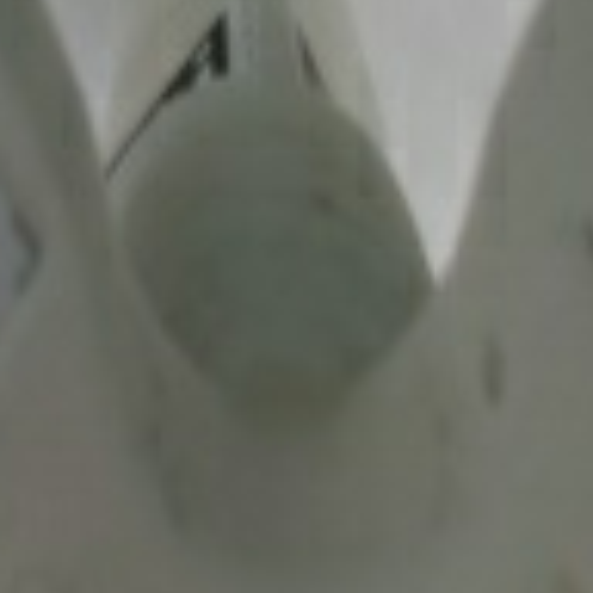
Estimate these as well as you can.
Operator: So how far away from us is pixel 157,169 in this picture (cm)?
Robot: roughly 9.3cm
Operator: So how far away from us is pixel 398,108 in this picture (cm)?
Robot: roughly 16.3cm
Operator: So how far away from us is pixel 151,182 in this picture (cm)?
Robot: roughly 9.3cm
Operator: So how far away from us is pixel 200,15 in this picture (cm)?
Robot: roughly 12.3cm
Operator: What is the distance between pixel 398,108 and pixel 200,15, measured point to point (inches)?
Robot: roughly 2.0in
